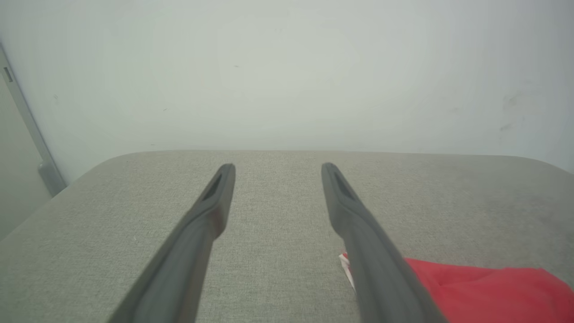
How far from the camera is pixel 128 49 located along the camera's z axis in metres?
0.55

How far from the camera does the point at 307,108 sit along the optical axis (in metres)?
0.63

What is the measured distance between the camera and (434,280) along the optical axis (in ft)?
0.73

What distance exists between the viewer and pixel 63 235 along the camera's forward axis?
275 mm

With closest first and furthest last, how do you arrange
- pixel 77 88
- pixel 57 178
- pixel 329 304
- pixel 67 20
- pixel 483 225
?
1. pixel 329 304
2. pixel 483 225
3. pixel 67 20
4. pixel 77 88
5. pixel 57 178

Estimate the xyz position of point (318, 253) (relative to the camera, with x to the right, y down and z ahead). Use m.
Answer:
(0.038, 0.118, 0.258)

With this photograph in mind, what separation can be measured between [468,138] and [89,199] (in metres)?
0.98

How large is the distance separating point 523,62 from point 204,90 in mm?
909

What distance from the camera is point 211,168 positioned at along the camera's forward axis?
427 mm

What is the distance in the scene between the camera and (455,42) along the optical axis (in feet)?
1.85

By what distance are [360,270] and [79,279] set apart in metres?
0.31

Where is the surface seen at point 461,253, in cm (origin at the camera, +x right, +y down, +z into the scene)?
(21.6, 12.3, 26.1)

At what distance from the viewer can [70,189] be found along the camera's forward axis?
14.68 inches

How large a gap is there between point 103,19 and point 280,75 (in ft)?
1.47

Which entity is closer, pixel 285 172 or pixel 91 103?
pixel 285 172

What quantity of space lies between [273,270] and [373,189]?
0.710ft

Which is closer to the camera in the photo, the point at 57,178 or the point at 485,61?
the point at 485,61

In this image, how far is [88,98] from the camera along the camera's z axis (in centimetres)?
60.4

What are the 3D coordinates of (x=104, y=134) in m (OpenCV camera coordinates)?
(-0.551, -0.056, 0.656)

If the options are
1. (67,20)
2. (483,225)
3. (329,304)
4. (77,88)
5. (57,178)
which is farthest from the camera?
(57,178)

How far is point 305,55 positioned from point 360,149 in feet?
1.09

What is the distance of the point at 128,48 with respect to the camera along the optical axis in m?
0.55

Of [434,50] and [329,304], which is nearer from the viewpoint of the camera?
[329,304]
